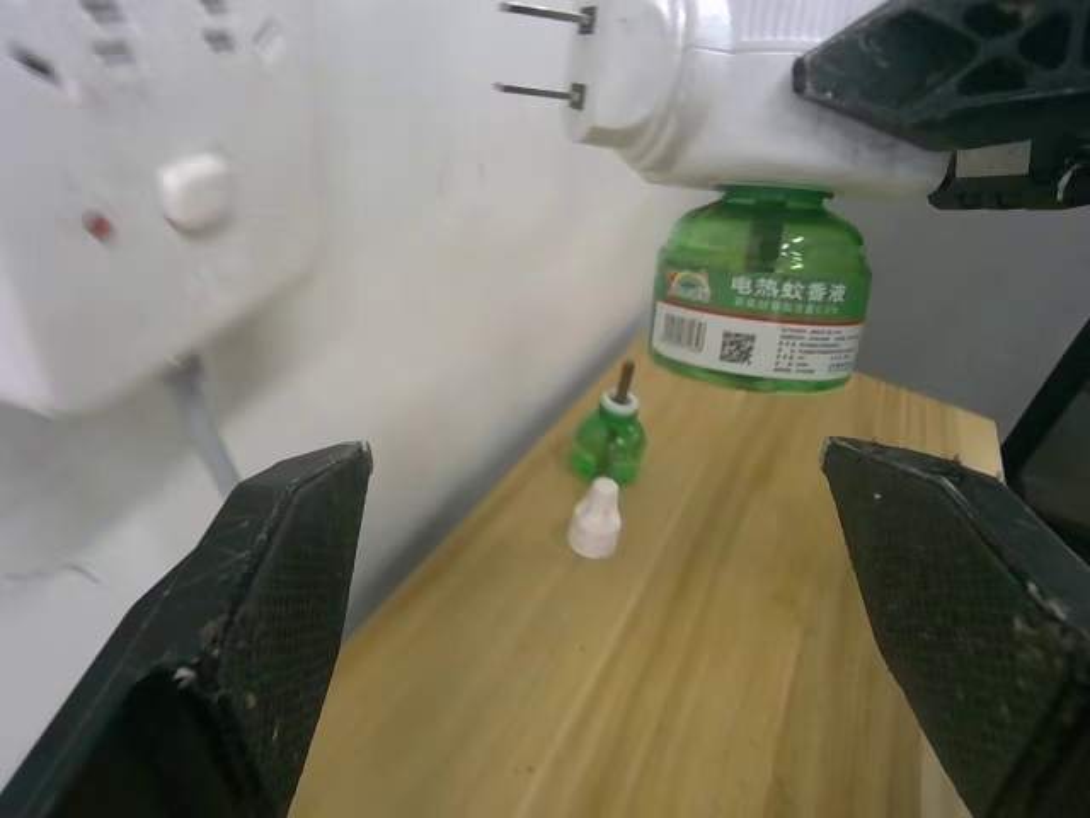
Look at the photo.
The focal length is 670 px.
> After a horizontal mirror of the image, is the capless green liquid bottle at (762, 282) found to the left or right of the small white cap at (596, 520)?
Left
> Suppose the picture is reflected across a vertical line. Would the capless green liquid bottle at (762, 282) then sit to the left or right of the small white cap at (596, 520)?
Left
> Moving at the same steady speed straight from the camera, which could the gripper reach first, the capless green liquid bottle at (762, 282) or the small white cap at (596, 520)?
The capless green liquid bottle
